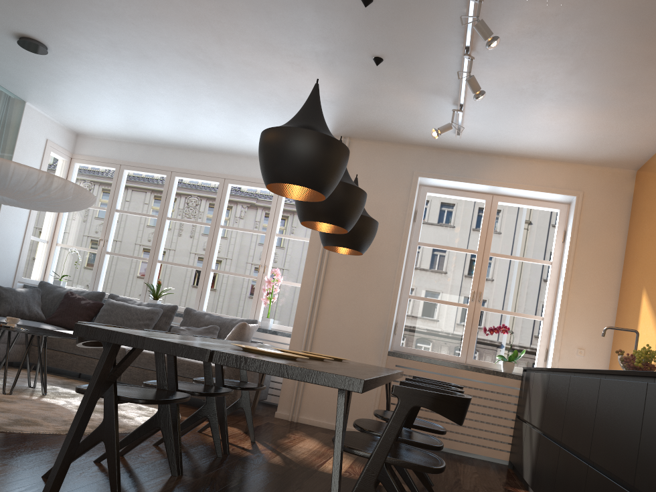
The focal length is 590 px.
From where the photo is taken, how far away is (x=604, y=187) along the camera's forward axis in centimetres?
539

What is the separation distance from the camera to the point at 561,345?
5.18 m

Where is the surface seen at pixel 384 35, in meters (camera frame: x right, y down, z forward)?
(0.36, -1.35, 3.93)

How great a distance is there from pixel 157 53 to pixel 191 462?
3247 mm

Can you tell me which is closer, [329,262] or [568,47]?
[568,47]

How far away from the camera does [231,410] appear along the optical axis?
13.4 feet

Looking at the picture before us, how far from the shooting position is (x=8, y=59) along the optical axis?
554 centimetres

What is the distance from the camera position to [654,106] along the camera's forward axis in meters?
4.18

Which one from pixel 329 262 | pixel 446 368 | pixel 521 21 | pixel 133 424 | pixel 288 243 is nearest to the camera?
pixel 521 21

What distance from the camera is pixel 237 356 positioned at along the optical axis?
202 centimetres

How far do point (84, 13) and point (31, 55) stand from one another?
1303 mm

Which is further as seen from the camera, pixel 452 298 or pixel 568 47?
pixel 452 298

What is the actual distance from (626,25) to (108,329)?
3.12m

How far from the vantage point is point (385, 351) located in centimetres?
543

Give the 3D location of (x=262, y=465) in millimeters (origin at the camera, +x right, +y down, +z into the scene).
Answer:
(-388, 1291, 3398)

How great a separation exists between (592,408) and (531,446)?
150cm

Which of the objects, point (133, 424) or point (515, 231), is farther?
point (515, 231)

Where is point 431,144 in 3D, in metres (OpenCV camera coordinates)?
(0.97, -0.95, 5.67)

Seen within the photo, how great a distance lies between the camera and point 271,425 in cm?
498

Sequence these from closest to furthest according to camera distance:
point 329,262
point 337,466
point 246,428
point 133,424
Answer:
point 337,466 < point 133,424 < point 246,428 < point 329,262

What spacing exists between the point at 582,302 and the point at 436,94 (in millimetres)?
2264

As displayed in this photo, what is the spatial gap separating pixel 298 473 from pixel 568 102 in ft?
10.4

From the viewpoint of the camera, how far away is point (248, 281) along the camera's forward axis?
206 feet
